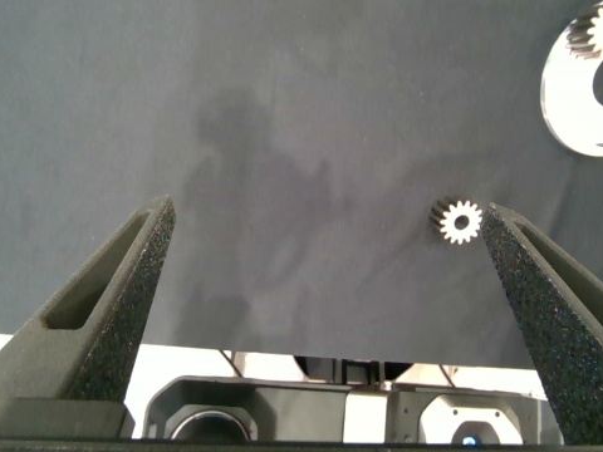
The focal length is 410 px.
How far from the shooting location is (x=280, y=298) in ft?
1.334

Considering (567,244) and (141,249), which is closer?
(141,249)

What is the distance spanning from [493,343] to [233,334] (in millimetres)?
283

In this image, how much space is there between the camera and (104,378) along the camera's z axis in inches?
3.08

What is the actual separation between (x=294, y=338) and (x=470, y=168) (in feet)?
0.792

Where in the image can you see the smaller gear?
(460, 222)

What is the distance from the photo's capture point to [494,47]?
36.2 centimetres

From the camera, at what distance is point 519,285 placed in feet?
0.352

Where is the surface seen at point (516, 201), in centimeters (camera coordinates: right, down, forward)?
(21.3, -2.4, 40.6)

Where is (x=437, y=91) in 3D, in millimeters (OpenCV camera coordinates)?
(122, -121, 367)

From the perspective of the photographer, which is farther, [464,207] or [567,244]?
[567,244]

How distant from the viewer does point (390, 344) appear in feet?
1.428

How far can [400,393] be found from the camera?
1.730 ft

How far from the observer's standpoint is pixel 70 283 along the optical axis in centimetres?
8.6

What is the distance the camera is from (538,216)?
16.26 inches

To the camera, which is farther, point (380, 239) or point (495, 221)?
point (380, 239)

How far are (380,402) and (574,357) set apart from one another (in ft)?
1.515

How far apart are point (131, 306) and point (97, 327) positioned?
0.016 metres
